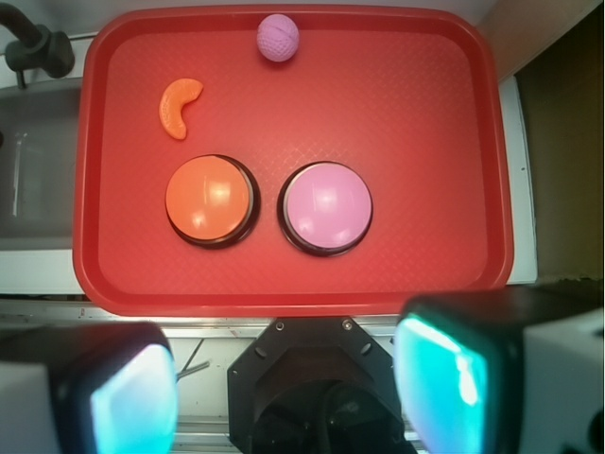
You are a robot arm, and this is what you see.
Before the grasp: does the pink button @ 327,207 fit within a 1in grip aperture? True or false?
false
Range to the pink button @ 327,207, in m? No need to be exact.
about 0.28m
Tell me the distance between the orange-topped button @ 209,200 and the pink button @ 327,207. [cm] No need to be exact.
about 11cm
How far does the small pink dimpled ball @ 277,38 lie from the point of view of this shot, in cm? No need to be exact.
about 28cm
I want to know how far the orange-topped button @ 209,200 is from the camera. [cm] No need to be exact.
about 28cm
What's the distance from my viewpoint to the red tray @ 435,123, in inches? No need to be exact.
about 12in
